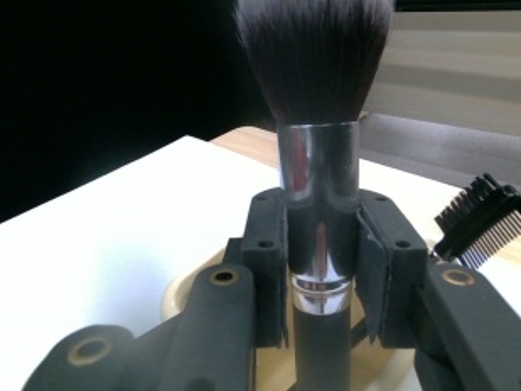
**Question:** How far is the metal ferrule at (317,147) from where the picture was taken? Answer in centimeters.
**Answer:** Approx. 8.1cm.

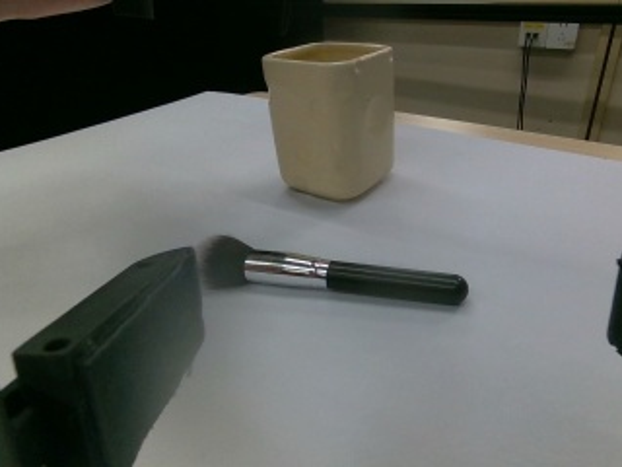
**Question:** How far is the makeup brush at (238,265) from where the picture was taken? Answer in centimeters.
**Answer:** Approx. 25.6cm.

